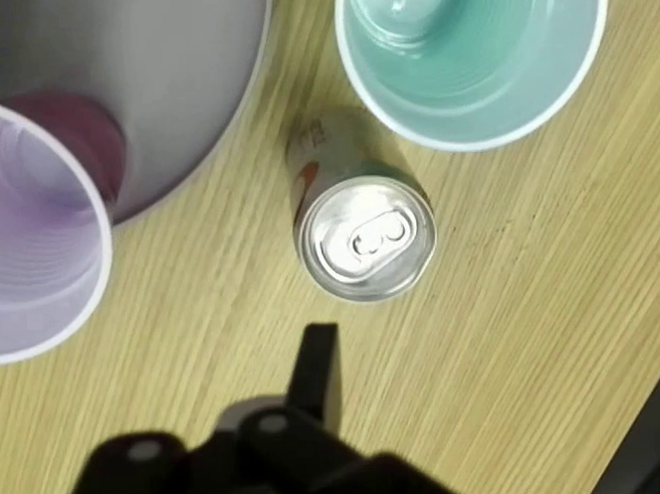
Operator: What's the range from the camera to the silver can located at <368, 240>? Report lengths in centimeters.
Robot: 28.6 cm
Operator: Estimate depth: the surface at <555, 228>. Report lengths in centimeters.
Robot: 40.2 cm
Operator: From the camera's point of view, is the surface at <263, 255> or the surface at <549, 0> farther away?
Robot: The surface at <263, 255>
Operator: Measure the surface at <362, 423> to the silver can located at <368, 240>, straight line. Report lengths in centimeters.
Robot: 19.7 cm
Operator: Please report the distance between the lens and the surface at <362, 423>. Report lengths in centimeters.
Robot: 44.7 cm
Operator: Which object, the surface at <279, 93> or the surface at <305, 351>, has more distance to the camera?
Robot: The surface at <279, 93>
